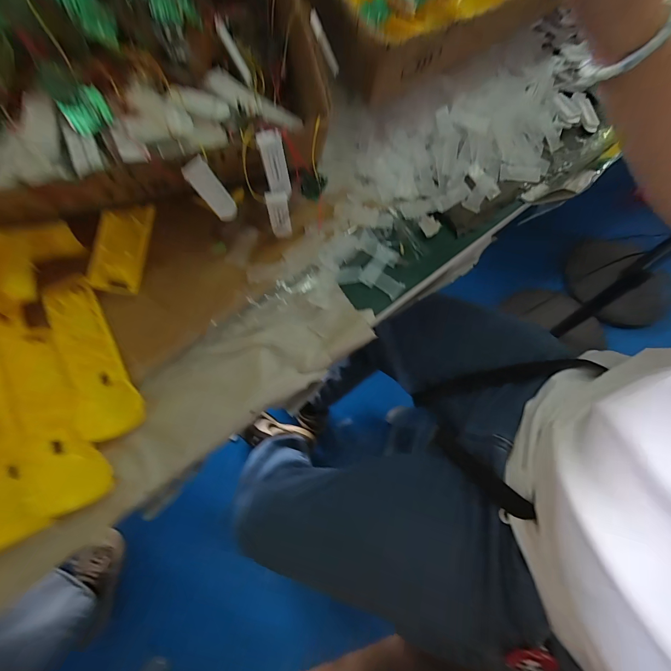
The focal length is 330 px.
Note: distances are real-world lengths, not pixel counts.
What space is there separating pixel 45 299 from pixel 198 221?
0.165 m

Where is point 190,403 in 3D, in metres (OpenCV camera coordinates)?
(-0.135, 0.063, 0.309)

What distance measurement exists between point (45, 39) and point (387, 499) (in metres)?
0.583

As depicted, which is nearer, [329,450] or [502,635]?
[502,635]

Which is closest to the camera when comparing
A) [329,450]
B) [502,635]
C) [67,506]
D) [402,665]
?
[67,506]

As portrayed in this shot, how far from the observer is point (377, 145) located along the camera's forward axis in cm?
38.5

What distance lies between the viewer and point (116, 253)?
1.078 feet

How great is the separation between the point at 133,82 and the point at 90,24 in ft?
0.168

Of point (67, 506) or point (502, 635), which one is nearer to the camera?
point (67, 506)

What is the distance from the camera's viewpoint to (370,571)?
405mm

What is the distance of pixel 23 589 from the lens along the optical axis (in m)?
0.269

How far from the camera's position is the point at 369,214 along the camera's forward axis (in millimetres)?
371

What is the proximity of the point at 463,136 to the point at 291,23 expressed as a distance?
0.734 ft

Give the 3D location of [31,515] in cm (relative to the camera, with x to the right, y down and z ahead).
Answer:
(-24.2, 14.4, 26.5)

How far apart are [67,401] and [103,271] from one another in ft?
0.413

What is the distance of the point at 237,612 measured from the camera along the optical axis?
100.4 centimetres

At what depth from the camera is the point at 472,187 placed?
39.3 centimetres

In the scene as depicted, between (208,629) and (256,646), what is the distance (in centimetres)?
15.0

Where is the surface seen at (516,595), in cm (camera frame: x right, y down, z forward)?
(18.8, 26.9, 34.4)

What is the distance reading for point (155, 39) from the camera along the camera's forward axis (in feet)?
1.029

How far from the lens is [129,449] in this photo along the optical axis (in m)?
0.298

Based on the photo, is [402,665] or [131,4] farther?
[402,665]

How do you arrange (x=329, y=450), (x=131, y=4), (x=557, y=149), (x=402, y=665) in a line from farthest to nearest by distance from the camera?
(x=329, y=450), (x=402, y=665), (x=557, y=149), (x=131, y=4)
